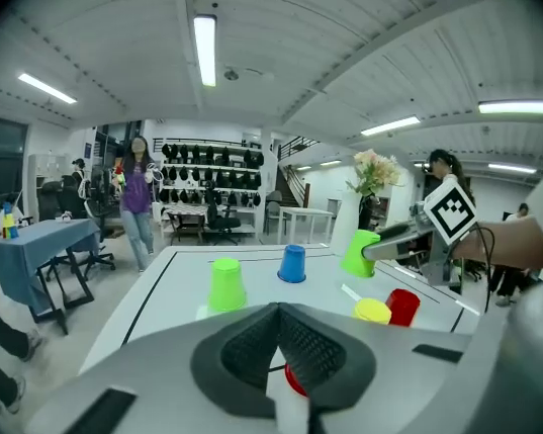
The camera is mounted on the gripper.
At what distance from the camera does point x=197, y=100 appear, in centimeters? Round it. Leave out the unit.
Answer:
240
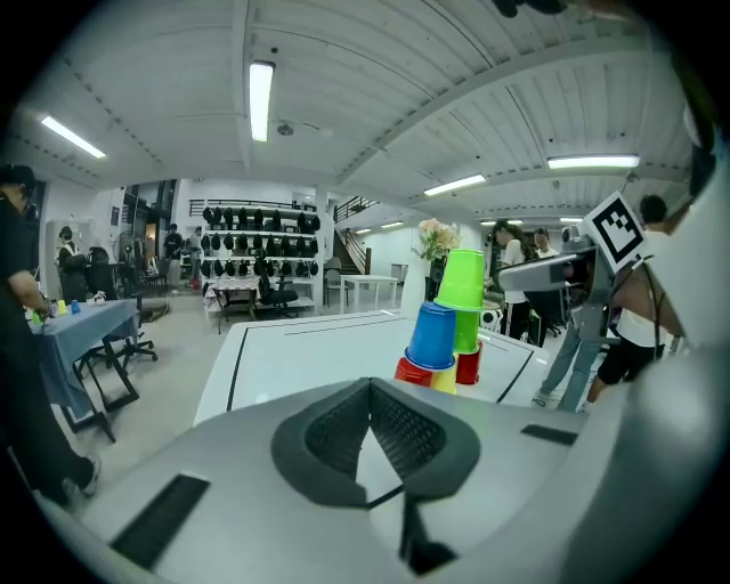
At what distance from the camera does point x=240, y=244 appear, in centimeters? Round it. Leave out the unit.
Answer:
235
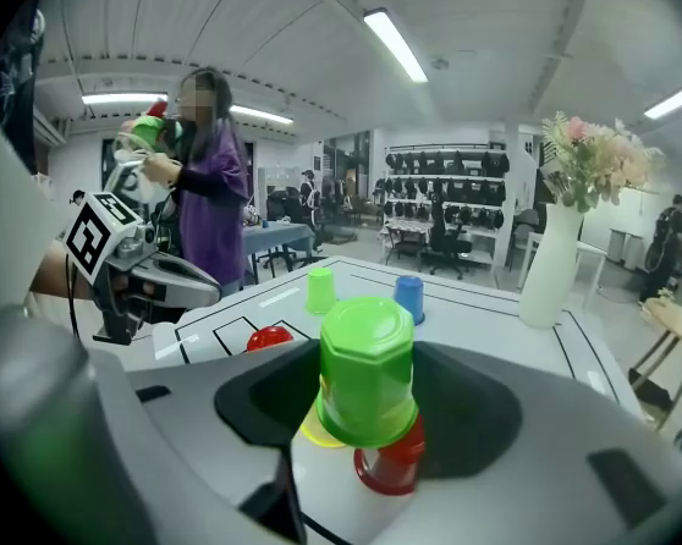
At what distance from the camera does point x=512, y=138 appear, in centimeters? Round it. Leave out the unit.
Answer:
171
